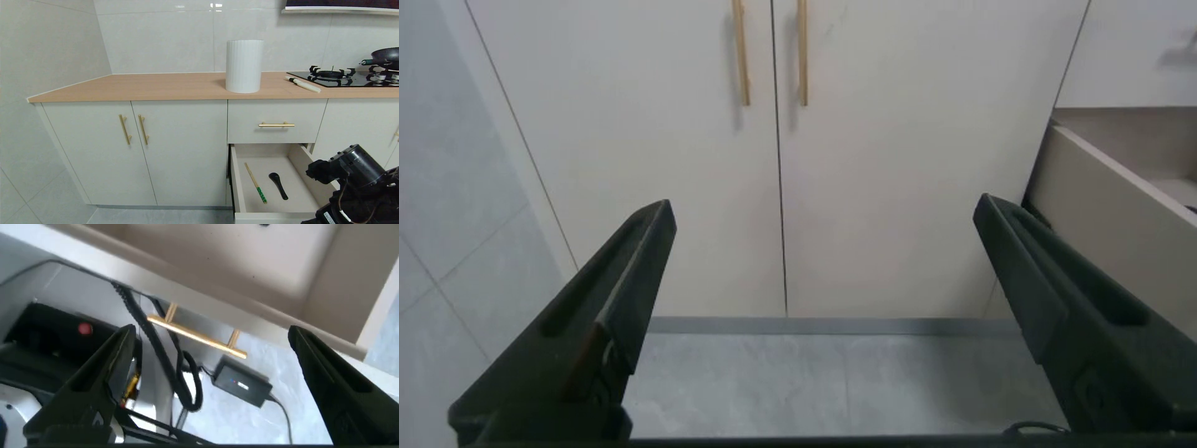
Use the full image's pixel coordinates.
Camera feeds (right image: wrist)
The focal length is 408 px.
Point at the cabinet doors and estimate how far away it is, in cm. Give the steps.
Pixel: (768, 123)
Edge pixels: (534, 162), (776, 151)
Size in pixels = sqrt((776 - 534)^2 + (162 - 151)^2) = 242 px
Real size: about 39.4 cm
Distance from the camera = focal length * real size / size in pixels = 408 * 39.4 / 242 = 66.4 cm
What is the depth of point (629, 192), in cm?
68.9
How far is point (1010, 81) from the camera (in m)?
0.576
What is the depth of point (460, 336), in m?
0.561
